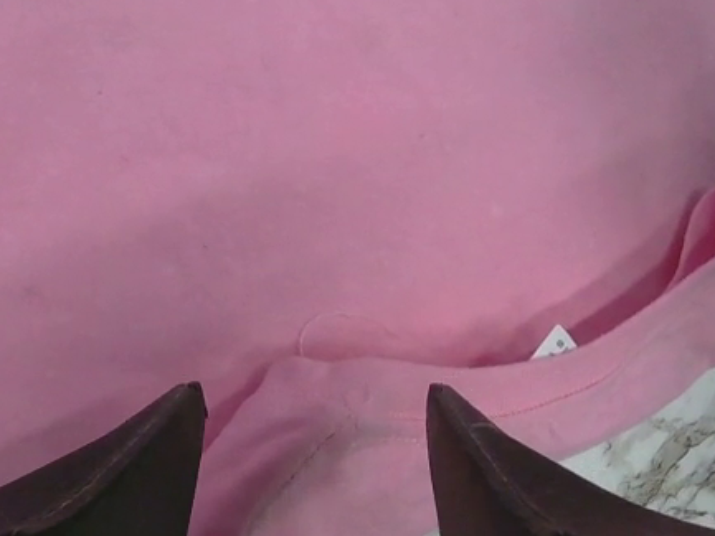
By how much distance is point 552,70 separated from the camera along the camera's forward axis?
0.25 m

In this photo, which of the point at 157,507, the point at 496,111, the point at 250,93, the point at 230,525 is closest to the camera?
the point at 157,507

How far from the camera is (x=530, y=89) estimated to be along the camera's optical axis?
245 millimetres

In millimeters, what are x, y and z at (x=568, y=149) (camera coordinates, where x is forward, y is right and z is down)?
(253, 81, -45)

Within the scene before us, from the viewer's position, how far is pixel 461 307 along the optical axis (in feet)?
0.76

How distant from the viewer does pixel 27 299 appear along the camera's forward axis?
0.17 m

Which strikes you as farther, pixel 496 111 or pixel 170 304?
pixel 496 111

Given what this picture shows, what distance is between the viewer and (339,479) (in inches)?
7.28

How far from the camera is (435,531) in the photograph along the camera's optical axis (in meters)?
0.23

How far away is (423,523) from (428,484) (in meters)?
0.01

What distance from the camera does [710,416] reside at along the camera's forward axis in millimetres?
293

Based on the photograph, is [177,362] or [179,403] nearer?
[179,403]

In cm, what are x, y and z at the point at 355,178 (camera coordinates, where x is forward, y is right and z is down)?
(21.3, -0.1, -2.9)

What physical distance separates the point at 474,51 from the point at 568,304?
0.10 meters

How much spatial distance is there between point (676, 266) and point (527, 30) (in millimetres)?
118

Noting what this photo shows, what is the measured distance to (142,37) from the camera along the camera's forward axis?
0.18 meters

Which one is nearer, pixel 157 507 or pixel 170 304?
pixel 157 507

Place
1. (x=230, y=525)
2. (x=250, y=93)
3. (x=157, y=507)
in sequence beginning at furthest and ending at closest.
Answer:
(x=250, y=93) → (x=230, y=525) → (x=157, y=507)

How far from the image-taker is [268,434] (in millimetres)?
179

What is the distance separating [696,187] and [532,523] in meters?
0.26

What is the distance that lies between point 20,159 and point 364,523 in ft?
0.46

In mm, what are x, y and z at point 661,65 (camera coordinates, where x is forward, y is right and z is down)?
(276, 125, -84)

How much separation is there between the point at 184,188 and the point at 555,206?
140 mm
